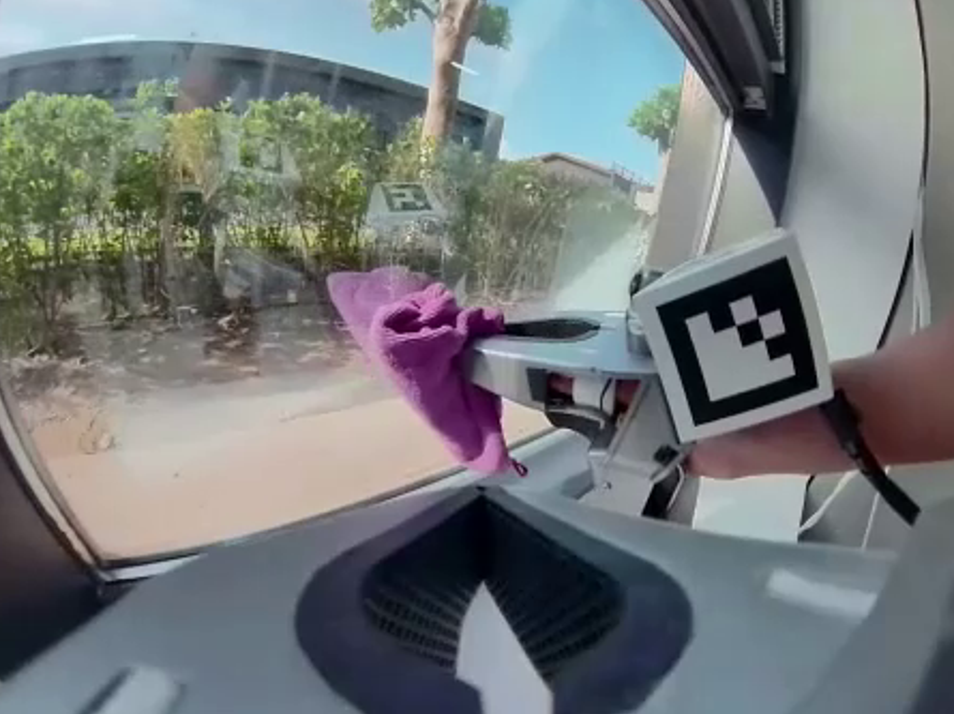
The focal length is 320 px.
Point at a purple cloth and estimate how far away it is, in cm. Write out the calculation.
Pixel: (410, 324)
Edges: (399, 390), (491, 308)
Apparent span = sqrt((491 - 399)^2 + (390 - 308)^2) = 123 px
True span ≈ 7.8 cm
Distance = focal length * true span / apparent span = 320 * 7.8 / 123 = 20.3 cm
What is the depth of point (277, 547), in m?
0.06
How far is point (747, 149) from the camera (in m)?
0.45
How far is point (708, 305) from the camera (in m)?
0.10
